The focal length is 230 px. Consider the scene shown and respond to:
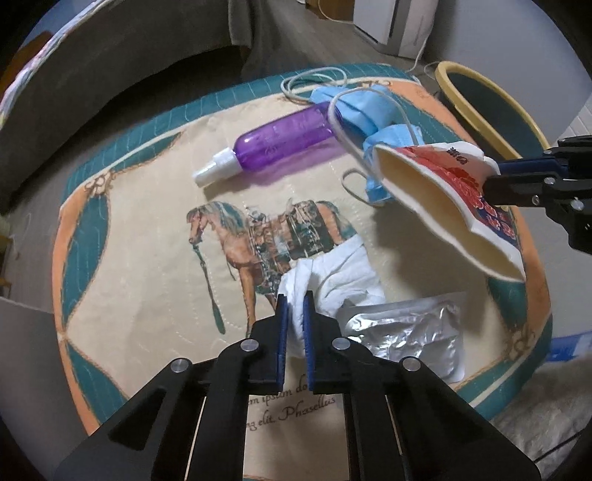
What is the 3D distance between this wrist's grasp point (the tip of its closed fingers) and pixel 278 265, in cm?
3.1

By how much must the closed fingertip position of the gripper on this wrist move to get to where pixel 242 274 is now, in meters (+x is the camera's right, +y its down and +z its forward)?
(-0.036, -0.015, 0.019)

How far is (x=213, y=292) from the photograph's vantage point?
5.71 inches

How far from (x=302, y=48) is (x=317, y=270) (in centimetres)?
98.0

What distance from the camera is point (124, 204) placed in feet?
0.549

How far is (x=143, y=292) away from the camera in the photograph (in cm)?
14.3

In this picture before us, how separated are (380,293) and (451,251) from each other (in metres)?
0.072

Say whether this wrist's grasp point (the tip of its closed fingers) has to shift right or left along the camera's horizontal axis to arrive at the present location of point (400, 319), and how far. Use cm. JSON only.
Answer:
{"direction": "right", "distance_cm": 6.2}

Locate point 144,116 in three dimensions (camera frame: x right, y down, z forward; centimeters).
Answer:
(-51.6, -43.1, 55.1)

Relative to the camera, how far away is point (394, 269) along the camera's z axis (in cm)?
14.5

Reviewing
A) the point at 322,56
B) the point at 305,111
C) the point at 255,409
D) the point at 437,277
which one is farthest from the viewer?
the point at 322,56

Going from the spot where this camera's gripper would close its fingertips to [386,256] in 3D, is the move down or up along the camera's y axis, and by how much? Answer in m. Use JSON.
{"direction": "up", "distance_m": 0.027}

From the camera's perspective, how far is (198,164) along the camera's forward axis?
17.8 centimetres

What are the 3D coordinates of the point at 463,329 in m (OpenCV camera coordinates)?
(0.120, 0.062, 0.125)

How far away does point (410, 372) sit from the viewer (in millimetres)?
61

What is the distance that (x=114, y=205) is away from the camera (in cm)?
16.7

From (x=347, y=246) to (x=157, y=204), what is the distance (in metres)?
0.158

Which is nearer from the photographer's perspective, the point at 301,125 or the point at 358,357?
the point at 358,357

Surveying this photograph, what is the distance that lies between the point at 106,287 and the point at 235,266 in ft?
0.408

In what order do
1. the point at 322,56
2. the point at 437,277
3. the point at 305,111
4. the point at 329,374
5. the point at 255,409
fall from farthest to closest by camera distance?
the point at 322,56
the point at 305,111
the point at 437,277
the point at 255,409
the point at 329,374

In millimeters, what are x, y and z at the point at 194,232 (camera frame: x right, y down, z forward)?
(-77, -9, 160)

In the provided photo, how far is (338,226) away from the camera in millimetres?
159

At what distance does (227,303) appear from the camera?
143 millimetres

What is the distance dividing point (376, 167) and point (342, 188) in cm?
7.3

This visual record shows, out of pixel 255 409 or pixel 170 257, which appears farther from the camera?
pixel 170 257

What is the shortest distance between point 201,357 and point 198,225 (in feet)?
0.314
